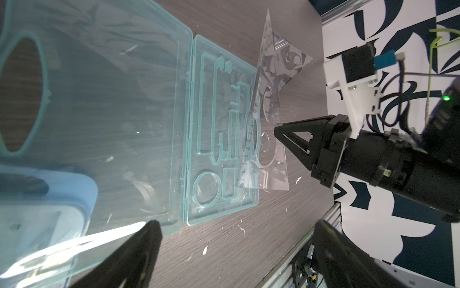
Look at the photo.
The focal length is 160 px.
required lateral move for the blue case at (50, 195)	left
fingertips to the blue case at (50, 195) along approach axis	4.3 centimeters
